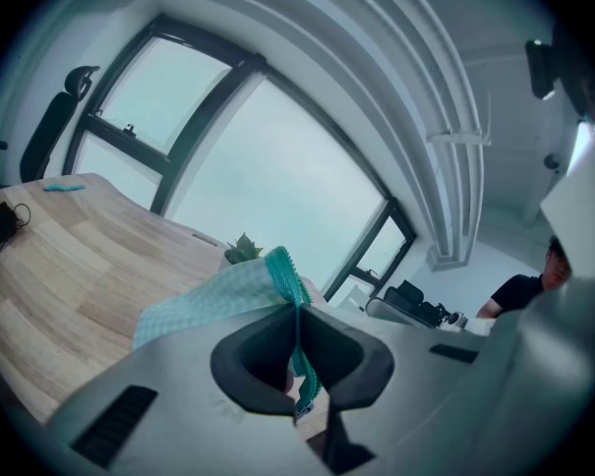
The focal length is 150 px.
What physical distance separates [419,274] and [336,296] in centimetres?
124.2

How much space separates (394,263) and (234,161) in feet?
7.17

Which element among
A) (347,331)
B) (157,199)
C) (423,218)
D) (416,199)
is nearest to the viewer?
(347,331)

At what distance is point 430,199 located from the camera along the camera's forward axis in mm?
1215

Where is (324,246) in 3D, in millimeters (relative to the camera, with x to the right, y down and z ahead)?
(246, 78, 1361)

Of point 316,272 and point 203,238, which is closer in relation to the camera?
point 203,238

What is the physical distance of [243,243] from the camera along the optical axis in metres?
0.47

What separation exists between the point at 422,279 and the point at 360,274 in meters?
1.19

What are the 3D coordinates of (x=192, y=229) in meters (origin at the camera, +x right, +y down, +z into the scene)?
(-0.486, -0.036, 0.599)

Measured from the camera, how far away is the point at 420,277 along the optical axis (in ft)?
5.80

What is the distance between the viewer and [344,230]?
1375 mm

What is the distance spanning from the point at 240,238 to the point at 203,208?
644 millimetres

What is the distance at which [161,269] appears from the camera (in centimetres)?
31.8

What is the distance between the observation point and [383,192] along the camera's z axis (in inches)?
50.90

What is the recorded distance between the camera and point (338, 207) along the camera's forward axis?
1.25 meters

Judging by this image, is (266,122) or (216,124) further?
(266,122)

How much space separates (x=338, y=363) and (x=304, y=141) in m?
1.16

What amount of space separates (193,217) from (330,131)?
3.829ft

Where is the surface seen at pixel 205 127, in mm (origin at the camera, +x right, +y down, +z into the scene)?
(-511, -613, 621)

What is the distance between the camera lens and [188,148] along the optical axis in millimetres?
632

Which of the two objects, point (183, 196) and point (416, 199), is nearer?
point (183, 196)

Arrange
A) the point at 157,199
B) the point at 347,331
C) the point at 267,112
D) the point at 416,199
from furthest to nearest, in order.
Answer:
the point at 416,199, the point at 267,112, the point at 157,199, the point at 347,331

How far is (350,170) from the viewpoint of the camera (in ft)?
3.75
